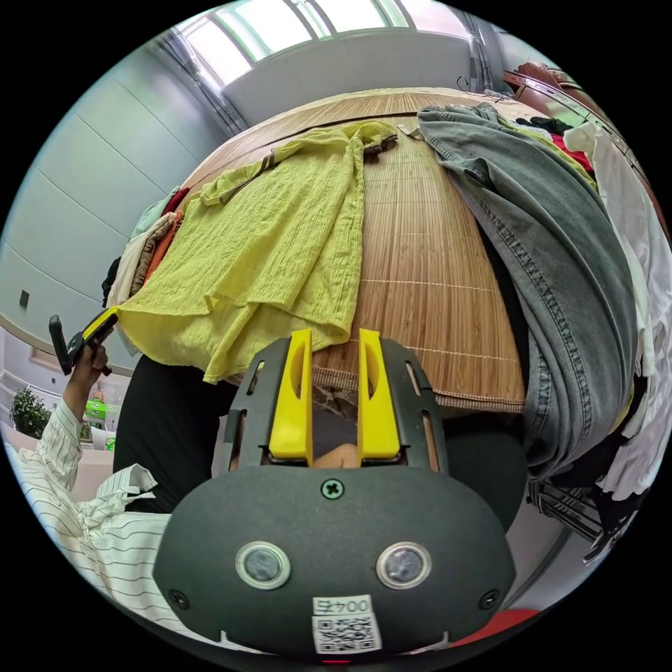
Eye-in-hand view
the t-shirt at (x=266, y=238) distance from lens (centimeters):
24.8
point (x=460, y=194) depth estimate (centimeters):
20.5
further back: point (x=173, y=249) or point (x=464, y=329):
point (x=173, y=249)
